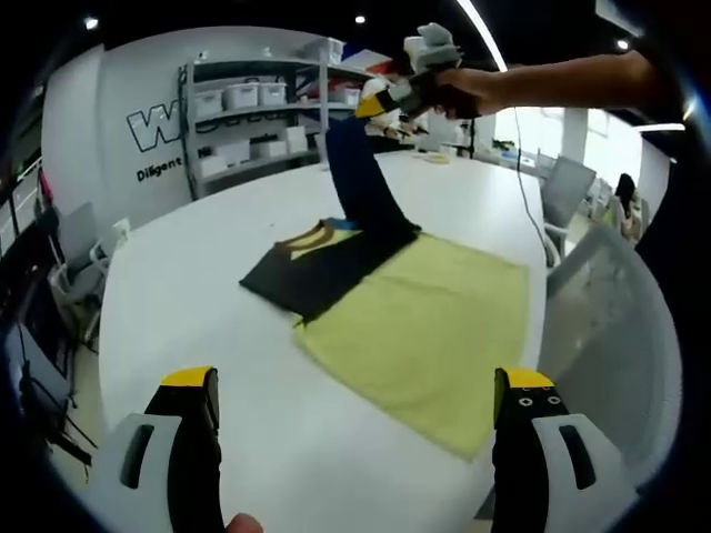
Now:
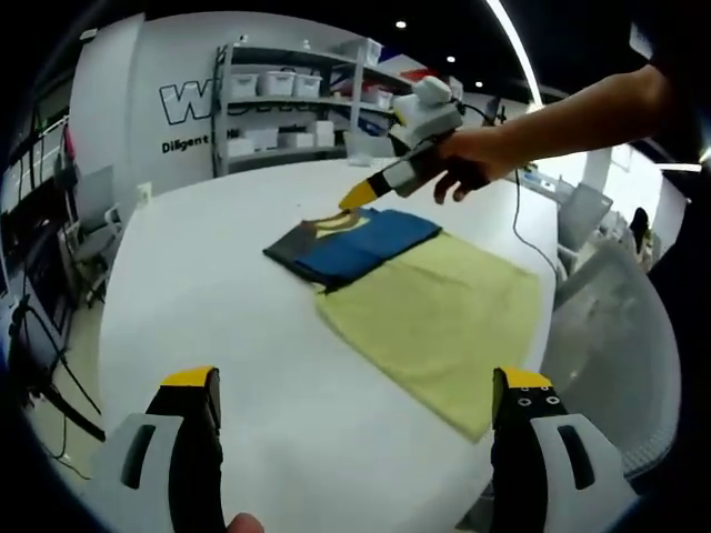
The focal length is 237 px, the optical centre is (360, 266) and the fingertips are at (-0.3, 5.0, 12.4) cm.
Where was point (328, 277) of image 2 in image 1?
[306, 303]
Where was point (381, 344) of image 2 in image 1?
[366, 373]
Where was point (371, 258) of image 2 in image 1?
[349, 275]
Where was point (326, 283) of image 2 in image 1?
[303, 312]
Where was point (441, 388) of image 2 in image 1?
[431, 411]
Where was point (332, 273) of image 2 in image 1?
[310, 299]
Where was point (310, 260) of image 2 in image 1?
[287, 287]
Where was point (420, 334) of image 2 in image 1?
[405, 356]
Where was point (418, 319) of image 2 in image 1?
[401, 338]
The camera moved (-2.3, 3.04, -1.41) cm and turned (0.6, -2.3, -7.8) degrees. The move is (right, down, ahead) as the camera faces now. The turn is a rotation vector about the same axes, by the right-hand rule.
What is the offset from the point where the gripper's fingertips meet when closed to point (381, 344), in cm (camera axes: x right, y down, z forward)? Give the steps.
Match in image 1: (366, 373)
Lens distortion: too large to triangulate
Depth by eye ≈ 24.0 cm
Right of the camera ≈ 2.3 cm
Down from the camera ≈ 8.3 cm
Offset = (right, down, depth) - fingertips = (2.3, 8.3, 24.0) - (-0.3, 5.0, 12.4) = (2.6, 3.3, 11.6) cm
Between the fingers? no
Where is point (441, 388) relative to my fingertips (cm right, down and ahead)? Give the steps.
Match in image 1: (431, 411)
Lens distortion: too large to triangulate
Depth by eye ≈ 19.8 cm
Right of the camera ≈ 7.9 cm
Down from the camera ≈ 11.8 cm
Offset = (right, down, depth) - fingertips = (7.9, 11.8, 19.8) - (-0.3, 5.0, 12.4) = (8.2, 6.8, 7.4) cm
Between the fingers? no
